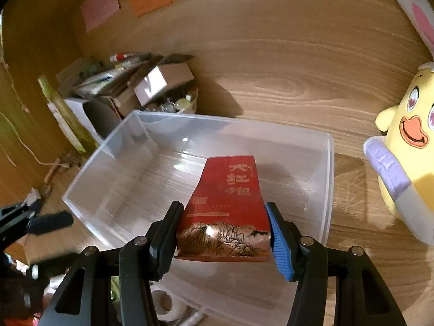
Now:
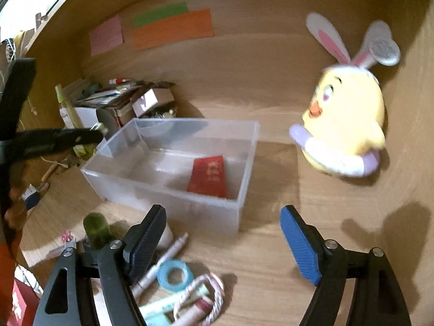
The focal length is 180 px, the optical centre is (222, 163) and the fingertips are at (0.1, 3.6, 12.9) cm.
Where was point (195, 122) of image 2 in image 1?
[221, 122]
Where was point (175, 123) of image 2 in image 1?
[192, 120]
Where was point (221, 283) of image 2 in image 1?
out of view
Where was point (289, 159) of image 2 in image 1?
[355, 186]
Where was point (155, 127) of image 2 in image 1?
[165, 122]
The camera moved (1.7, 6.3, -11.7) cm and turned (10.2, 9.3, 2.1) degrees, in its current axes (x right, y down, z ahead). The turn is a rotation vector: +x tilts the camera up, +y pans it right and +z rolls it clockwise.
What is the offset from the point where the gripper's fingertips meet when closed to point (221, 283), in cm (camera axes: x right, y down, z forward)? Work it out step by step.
Match in image 1: out of view, so can't triangulate
Depth ≈ 16.0 cm
Right of the camera ≈ 0.0 cm
Down from the camera ≈ 12.7 cm
From the fingertips = (right, down, depth) - fingertips = (0.0, 12.7, 16.0) - (0.1, 3.6, 12.9) = (-0.1, 9.1, 3.1) cm
Would closing now pinch that exact spot? no
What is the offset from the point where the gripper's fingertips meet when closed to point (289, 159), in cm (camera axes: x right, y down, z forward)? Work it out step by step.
Match in image 1: (355, 186)
Lens distortion: noticeable, but triangulation still works here
With the camera's turn undone = (355, 186) rotated by (-10.2, -9.3, -2.1) degrees = (319, 212)
Parallax in y = 212 - 159 = 53 px
Pixels from centre = 212 - 163 = 49 px
Depth = (focal length · move down - pixels from centre · move ahead) / parallax = (180 · 6.3 - 49 · (-11.7)) / 53 = (1134 - (-573.3)) / 53 = 1707.3 / 53 = 32.2 cm
Right of the camera ≈ 12.5 cm
Down from the camera ≈ -0.6 cm
From the fingertips = (right, down, depth) - fingertips = (12.5, -0.6, 32.2) - (0.1, 3.6, 12.9) = (12.4, -4.2, 19.3) cm
Would closing now pinch that exact spot? no
